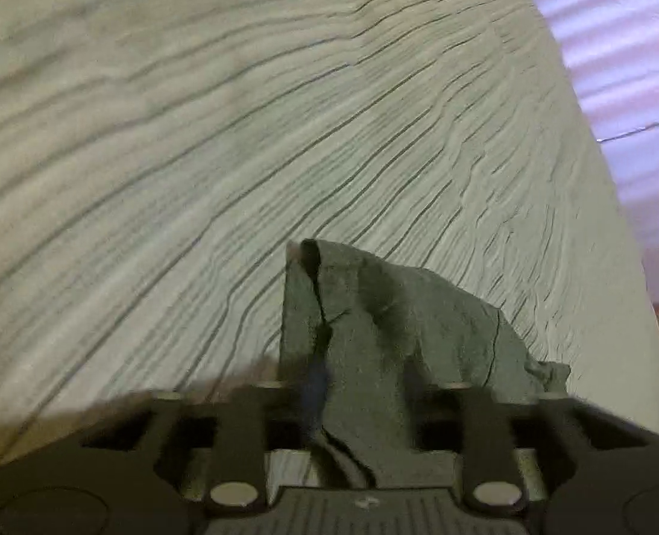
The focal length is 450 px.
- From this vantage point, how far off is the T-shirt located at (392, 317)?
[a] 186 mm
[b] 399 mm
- [a]
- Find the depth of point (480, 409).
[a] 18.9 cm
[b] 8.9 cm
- [b]
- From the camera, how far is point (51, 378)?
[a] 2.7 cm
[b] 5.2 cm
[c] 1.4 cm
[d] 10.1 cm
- [d]
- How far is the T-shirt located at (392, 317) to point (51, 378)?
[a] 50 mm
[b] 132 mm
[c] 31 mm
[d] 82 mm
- [b]
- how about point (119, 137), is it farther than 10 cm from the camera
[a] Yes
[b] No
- [a]
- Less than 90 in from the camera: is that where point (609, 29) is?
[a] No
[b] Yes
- [b]
